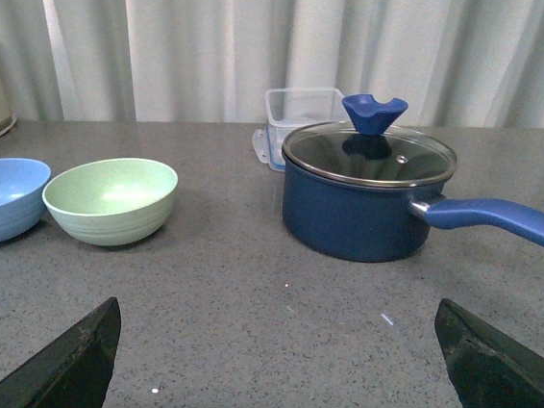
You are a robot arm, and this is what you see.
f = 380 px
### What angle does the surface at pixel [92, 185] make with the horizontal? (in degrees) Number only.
67

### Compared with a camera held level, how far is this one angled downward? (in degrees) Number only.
28

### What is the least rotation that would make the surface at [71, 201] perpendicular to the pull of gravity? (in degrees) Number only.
61

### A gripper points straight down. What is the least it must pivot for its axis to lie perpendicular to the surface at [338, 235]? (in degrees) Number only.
87

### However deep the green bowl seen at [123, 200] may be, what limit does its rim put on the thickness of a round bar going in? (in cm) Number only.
12.8

